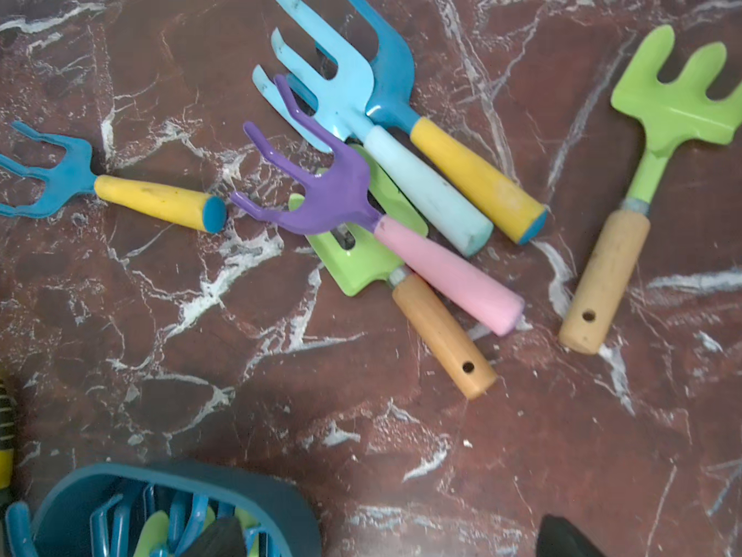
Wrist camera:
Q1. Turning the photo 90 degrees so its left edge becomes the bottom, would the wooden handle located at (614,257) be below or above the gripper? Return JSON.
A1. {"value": "above"}

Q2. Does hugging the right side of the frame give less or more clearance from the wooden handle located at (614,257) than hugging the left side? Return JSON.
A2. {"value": "less"}

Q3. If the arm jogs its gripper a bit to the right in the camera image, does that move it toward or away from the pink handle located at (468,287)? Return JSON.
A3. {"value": "toward"}

